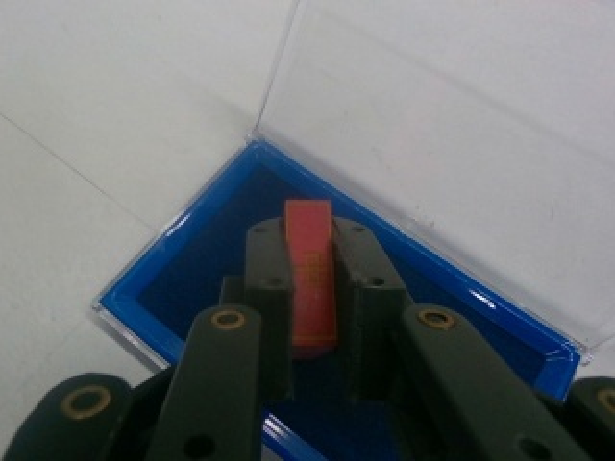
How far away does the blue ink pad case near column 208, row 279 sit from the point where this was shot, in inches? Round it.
5 in
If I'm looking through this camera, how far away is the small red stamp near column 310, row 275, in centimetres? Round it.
9 cm
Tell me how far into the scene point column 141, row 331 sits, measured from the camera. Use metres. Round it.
0.12 m
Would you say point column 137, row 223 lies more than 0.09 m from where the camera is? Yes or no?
Yes
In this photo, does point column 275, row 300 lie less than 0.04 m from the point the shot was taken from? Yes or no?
No
